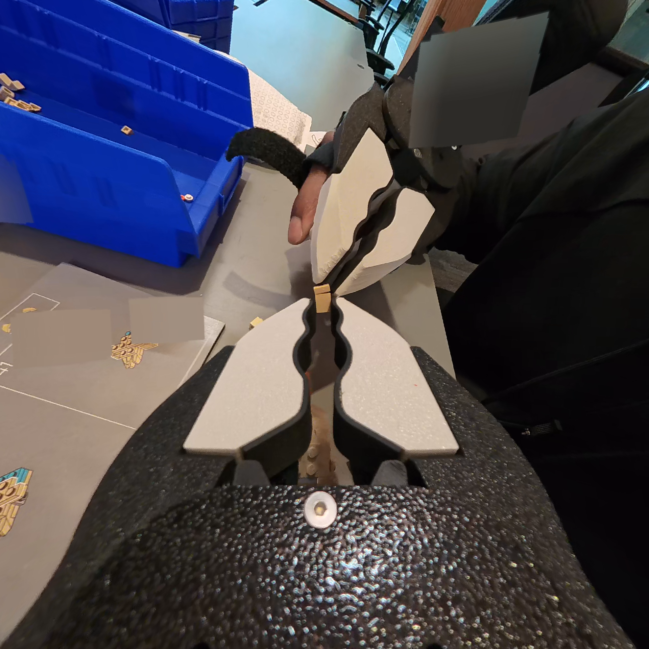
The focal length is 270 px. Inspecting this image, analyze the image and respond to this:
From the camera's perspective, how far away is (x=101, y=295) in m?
0.203

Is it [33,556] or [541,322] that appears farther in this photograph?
[541,322]

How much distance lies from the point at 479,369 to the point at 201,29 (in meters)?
0.658

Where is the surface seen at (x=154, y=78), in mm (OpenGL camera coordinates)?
(-177, 255, -283)

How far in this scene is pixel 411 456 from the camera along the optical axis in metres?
0.062

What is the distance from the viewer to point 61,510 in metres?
0.137

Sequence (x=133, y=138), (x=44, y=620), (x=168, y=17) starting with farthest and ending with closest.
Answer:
(x=168, y=17) > (x=133, y=138) > (x=44, y=620)

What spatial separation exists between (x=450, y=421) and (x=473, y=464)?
0.037 feet

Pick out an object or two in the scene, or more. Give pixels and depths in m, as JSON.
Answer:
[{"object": "small tan brick", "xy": [323, 303], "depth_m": 0.137}, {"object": "grey instruction booklet", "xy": [88, 393], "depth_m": 0.167}, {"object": "blue bin", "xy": [104, 165], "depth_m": 0.160}, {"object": "grey table", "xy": [267, 225], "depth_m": 0.315}]

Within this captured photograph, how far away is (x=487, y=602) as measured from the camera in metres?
0.039

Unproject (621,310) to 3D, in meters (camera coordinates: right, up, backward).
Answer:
(0.219, 0.010, -0.201)

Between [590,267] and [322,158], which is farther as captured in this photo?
[590,267]

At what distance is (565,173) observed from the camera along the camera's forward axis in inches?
10.12

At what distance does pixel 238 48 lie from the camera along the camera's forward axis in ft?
2.534

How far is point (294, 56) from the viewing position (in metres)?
0.938

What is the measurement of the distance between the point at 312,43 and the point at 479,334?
1.475m

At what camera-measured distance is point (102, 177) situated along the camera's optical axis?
16.7 centimetres

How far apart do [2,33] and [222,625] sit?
0.488 m
